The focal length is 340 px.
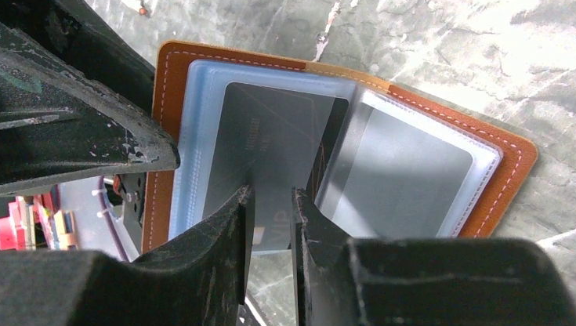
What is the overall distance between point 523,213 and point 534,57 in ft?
0.168

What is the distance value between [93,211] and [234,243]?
505mm

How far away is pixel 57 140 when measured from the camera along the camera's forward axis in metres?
0.121

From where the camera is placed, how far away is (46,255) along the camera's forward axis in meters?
0.034

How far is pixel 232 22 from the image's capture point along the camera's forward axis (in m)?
0.216

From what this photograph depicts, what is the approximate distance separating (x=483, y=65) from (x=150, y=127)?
4.65 inches

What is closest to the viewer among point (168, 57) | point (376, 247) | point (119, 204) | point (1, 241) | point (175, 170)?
point (376, 247)

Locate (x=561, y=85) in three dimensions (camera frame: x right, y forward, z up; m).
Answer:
(0.084, 0.103, 0.024)

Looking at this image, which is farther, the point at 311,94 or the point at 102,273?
the point at 311,94

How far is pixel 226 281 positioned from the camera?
88 mm

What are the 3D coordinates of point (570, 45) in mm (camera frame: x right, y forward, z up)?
(84, 100, 35)

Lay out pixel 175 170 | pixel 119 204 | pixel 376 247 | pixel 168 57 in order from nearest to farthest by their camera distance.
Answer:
pixel 376 247 < pixel 168 57 < pixel 175 170 < pixel 119 204

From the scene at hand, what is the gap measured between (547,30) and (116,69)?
15.0 centimetres

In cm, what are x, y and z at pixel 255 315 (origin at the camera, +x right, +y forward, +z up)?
(-2.3, 24.0, -10.6)

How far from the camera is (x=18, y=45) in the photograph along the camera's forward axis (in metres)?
0.102

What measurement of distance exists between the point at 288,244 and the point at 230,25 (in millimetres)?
142

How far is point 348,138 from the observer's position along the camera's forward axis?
0.516 feet

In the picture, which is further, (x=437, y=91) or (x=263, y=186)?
(x=263, y=186)

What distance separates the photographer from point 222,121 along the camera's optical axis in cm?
13.3

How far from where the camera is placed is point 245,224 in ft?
0.408

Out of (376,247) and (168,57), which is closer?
(376,247)

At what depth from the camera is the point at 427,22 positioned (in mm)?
129

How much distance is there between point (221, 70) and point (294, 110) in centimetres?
3.6
